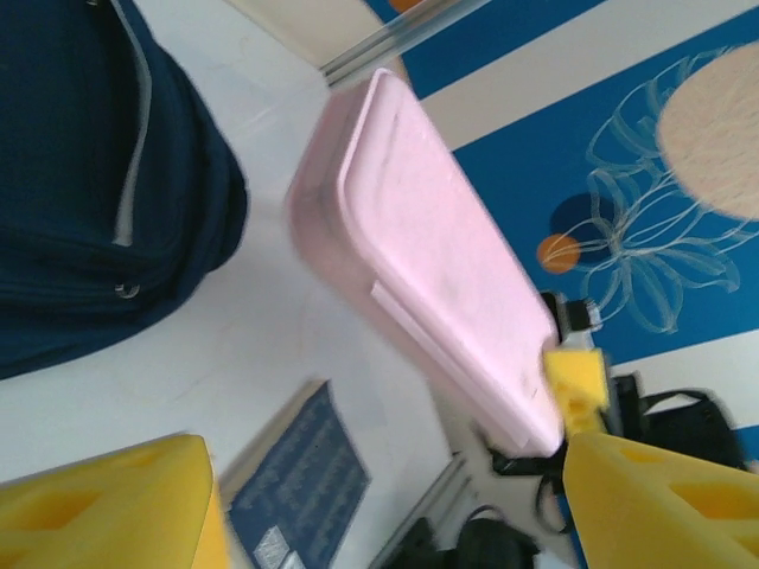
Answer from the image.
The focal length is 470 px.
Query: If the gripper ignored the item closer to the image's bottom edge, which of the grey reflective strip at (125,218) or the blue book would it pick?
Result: The grey reflective strip.
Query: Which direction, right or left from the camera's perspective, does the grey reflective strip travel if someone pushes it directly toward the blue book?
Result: Right.
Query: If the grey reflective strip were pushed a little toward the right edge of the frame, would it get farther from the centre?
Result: No.
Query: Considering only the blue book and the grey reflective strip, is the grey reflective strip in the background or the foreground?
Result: The foreground.
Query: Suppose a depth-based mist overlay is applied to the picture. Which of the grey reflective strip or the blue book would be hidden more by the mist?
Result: The blue book.
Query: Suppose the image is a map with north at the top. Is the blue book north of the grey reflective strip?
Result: No.
